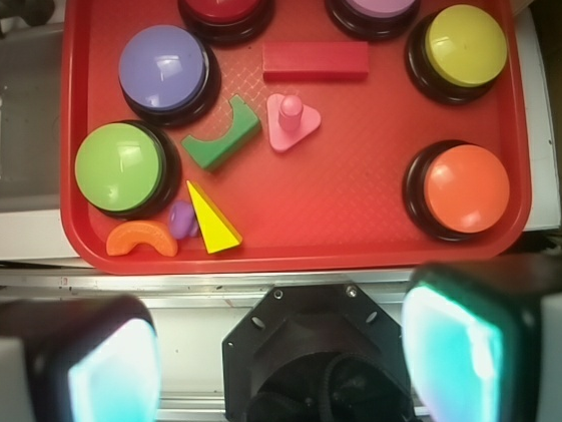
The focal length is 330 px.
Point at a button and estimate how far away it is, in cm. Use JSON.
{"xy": [465, 37], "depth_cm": 26.9}
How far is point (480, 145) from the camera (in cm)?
29.8
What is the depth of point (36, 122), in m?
0.295
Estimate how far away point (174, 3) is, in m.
0.301
